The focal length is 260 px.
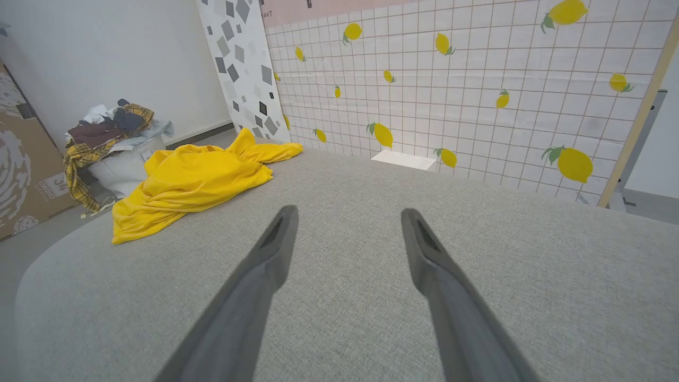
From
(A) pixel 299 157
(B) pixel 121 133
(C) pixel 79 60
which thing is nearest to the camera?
(A) pixel 299 157

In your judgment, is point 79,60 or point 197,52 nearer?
point 79,60

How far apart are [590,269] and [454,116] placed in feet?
2.226

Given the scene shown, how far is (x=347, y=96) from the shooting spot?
1028mm

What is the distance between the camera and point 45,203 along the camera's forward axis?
127.1 centimetres

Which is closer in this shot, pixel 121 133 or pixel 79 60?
pixel 121 133

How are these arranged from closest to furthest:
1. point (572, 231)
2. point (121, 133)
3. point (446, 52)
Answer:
point (572, 231) < point (446, 52) < point (121, 133)

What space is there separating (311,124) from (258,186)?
34.34 inches

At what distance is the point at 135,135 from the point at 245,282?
1573mm

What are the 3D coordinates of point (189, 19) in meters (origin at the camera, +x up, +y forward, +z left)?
(1.108, 1.656, 0.972)

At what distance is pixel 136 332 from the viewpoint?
0.745ft

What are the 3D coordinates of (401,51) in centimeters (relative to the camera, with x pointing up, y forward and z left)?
(43.6, 81.7, -19.6)

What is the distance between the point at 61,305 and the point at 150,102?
1.801 m

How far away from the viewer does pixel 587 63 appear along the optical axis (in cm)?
56.5

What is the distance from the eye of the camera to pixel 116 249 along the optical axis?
332mm

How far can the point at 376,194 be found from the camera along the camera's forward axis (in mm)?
356

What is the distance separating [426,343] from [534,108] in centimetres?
73.8

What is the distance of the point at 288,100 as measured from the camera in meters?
1.249

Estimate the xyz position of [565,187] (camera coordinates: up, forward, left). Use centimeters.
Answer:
(0.7, 70.6, -62.6)

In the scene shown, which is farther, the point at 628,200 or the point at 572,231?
the point at 628,200

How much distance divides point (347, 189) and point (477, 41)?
613 mm

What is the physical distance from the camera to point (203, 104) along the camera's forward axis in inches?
74.43

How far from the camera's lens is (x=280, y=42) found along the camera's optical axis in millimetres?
1108
